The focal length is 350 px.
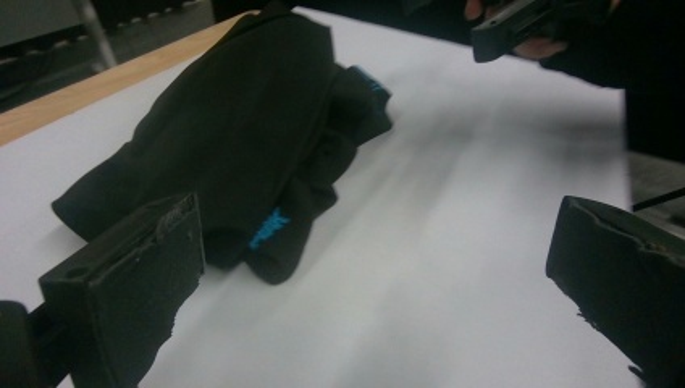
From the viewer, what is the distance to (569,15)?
19.6 cm

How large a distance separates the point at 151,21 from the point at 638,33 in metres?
2.19

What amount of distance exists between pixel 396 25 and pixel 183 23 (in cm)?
190.9

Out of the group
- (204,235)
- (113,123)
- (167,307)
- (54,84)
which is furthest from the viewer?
(54,84)

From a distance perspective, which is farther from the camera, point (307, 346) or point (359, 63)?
point (359, 63)

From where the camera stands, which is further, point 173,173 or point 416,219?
point 416,219

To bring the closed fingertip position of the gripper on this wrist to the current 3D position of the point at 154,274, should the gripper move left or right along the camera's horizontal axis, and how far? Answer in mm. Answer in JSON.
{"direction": "left", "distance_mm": 47}

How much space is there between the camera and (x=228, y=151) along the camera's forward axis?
0.746 feet

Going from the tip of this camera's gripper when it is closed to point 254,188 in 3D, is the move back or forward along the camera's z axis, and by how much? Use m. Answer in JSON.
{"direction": "forward", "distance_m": 0.097}

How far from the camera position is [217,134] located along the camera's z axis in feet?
0.78

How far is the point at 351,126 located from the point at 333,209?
0.271 ft

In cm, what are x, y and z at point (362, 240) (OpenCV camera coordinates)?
(1.4, 3.3, 25.4)

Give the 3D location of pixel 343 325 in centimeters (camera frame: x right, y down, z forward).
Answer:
(0.0, 7.8, 20.9)

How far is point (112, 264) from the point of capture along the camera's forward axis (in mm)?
59

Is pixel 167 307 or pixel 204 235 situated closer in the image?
pixel 167 307

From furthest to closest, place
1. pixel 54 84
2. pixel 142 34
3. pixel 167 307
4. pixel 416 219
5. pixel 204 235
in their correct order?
1. pixel 142 34
2. pixel 54 84
3. pixel 416 219
4. pixel 204 235
5. pixel 167 307

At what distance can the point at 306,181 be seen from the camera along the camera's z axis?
254mm

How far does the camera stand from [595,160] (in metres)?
0.34

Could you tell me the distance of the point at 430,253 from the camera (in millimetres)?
250

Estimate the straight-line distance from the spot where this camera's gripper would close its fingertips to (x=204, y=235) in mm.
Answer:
123

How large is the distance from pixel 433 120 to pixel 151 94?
307 mm

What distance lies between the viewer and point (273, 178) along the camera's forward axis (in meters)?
0.21

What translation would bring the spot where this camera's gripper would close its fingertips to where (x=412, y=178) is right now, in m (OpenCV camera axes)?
(0.051, -0.016, 0.192)

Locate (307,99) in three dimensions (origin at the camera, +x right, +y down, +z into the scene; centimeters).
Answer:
(-2.3, -6.2, 23.1)

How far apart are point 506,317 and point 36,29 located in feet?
6.35

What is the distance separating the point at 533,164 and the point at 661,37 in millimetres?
144

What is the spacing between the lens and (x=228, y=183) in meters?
0.21
